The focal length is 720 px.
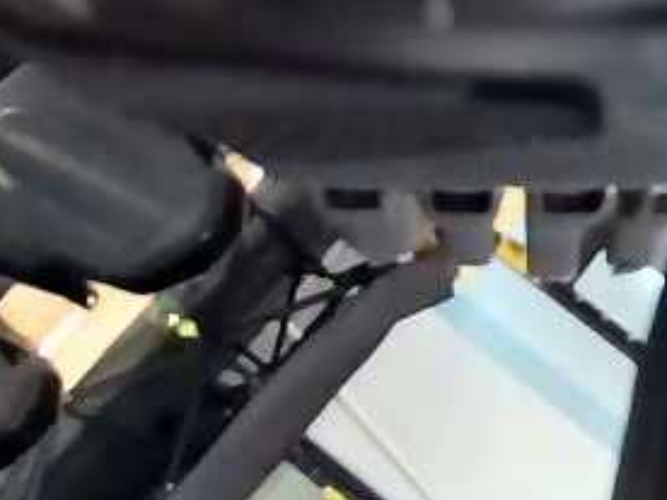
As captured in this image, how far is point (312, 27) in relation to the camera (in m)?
0.051

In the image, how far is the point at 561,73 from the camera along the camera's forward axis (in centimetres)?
5.0

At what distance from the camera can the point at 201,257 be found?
2.108 feet

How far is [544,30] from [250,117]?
2.6 cm

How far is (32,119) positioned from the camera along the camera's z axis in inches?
17.60

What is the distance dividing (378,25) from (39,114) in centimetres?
43.3

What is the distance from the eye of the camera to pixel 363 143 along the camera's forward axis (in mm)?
65

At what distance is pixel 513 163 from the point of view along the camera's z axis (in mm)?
63

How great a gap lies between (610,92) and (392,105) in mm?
16

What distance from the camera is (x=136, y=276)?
0.604m

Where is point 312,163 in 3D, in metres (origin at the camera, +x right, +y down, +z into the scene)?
(-0.002, -0.008, 0.071)

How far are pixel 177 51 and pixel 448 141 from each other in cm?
2.1

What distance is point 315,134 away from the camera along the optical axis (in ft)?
0.210

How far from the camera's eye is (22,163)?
459 mm

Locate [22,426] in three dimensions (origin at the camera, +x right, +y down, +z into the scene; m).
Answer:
(-0.237, 0.141, 0.610)

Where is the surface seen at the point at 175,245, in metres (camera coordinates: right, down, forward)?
(-0.120, 0.000, 0.618)

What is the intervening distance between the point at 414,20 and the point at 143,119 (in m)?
0.029

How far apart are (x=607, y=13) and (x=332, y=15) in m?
0.017
